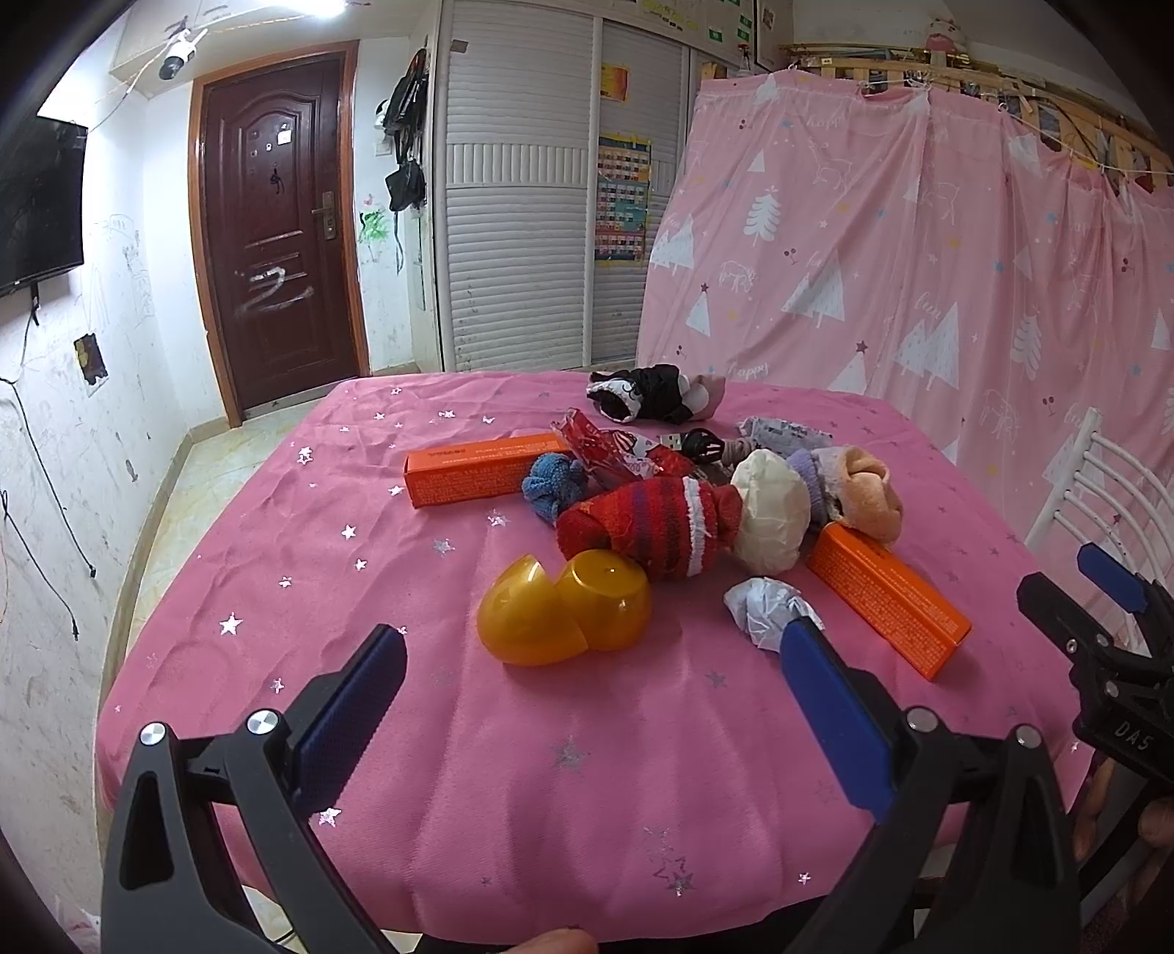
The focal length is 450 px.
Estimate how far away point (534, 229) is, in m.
1.733
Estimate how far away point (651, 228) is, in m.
2.051
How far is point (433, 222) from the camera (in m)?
1.503
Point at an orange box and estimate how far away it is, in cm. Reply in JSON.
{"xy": [899, 604], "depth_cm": 16.4}
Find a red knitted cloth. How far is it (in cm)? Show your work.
Pixel: (670, 525)
Edges: (556, 527), (738, 527)
Size in pixels = 738 - 556 = 182 px
Actual size: about 7.5 cm
Depth = focal length * actual size / size in pixels = 450 * 7.5 / 182 = 18.5 cm
